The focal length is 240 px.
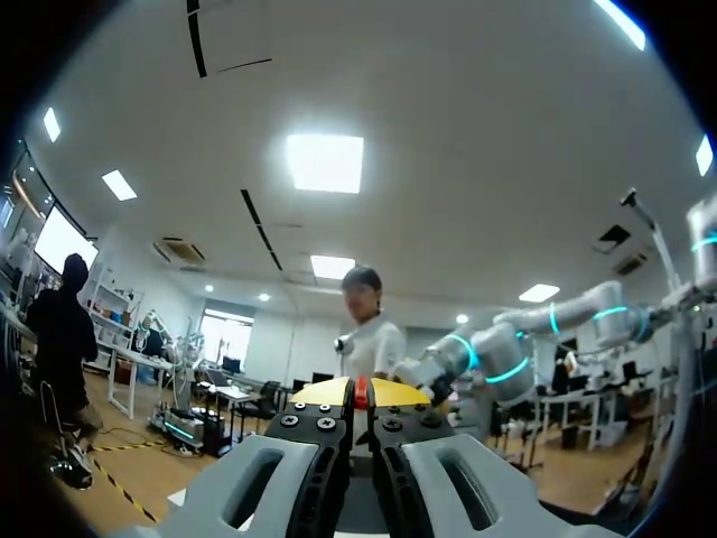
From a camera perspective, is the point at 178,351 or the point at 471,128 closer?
the point at 471,128

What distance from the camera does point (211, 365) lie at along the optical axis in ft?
14.678

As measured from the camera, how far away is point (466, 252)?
8.909ft

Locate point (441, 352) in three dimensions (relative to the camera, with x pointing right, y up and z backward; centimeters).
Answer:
(17.0, -16.4, -48.2)

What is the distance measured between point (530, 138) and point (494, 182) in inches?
21.59

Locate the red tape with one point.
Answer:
(360, 392)

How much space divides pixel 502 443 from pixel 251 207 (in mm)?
4546

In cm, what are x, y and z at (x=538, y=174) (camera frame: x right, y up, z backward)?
(149.9, 88.6, -149.2)

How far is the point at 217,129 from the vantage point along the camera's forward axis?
1355 millimetres

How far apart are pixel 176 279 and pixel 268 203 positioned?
3941mm

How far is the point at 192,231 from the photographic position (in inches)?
104.34

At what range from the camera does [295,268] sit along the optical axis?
3442 mm

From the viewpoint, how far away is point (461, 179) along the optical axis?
1.757 meters

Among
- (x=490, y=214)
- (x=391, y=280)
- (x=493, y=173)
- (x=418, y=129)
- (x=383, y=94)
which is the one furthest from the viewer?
(x=391, y=280)

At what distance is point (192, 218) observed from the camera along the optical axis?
7.811ft

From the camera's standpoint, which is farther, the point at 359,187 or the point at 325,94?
the point at 359,187

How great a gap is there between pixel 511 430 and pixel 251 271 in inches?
203.44

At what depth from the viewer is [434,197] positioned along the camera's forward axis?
6.541ft
